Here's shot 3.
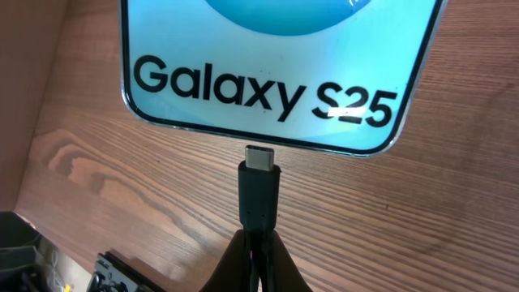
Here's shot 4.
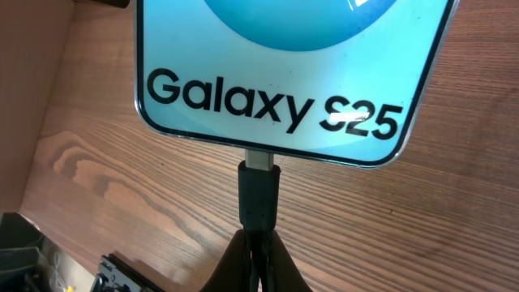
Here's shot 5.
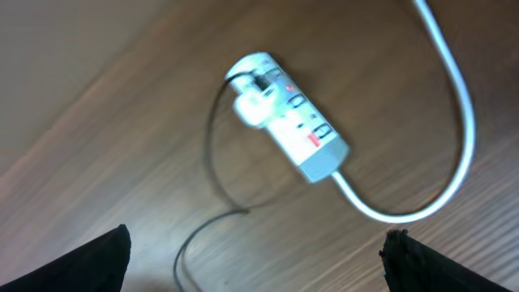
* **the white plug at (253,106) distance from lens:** 341 mm
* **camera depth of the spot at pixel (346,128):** 356 mm
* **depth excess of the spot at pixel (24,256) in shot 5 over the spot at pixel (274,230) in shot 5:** 130 mm
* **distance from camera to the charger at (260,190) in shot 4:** 84 mm
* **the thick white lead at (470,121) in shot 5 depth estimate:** 310 mm
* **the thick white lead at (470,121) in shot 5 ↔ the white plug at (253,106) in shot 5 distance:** 261 mm
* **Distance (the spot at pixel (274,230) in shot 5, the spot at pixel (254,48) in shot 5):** 280 mm
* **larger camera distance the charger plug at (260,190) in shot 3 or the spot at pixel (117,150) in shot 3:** the spot at pixel (117,150) in shot 3
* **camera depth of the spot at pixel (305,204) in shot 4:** 320 mm
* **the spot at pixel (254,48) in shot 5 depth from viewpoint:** 422 mm
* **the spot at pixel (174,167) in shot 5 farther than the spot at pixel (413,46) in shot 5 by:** 77 mm
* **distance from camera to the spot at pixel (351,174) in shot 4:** 300 mm
